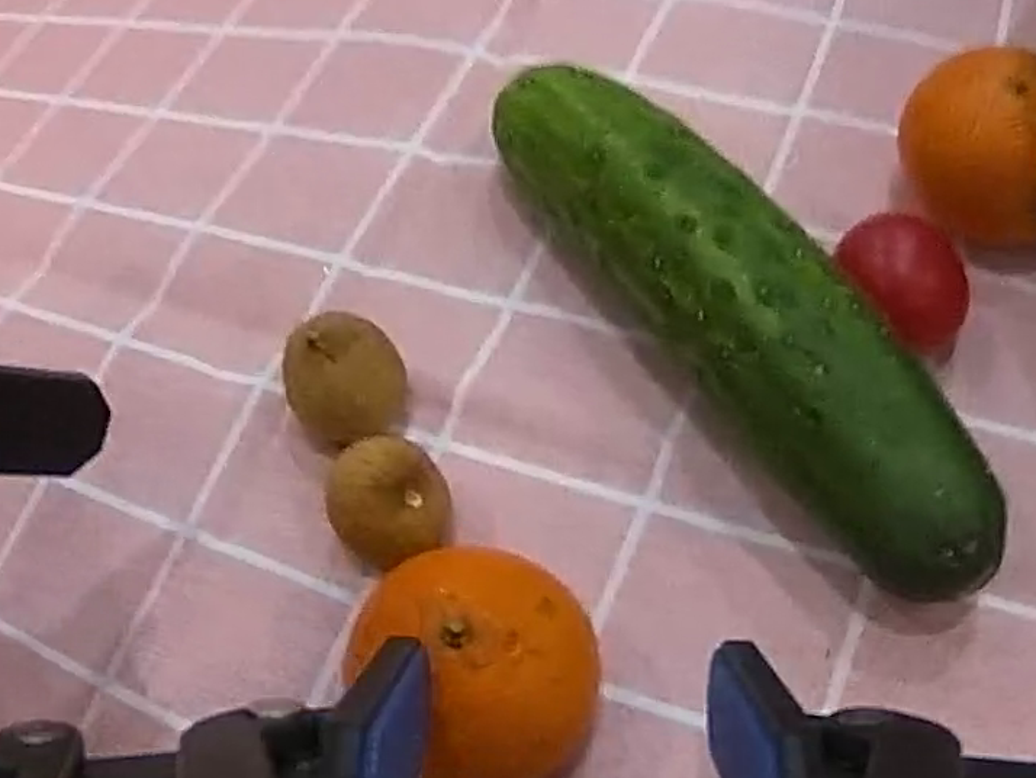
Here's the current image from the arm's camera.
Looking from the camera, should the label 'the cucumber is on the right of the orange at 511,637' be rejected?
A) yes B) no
B
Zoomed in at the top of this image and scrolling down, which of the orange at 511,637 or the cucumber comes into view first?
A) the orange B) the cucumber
B
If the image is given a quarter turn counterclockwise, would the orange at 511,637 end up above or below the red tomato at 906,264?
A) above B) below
B
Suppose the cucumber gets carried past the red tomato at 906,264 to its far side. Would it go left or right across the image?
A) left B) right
B
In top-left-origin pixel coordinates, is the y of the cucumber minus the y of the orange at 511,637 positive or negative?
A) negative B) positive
A
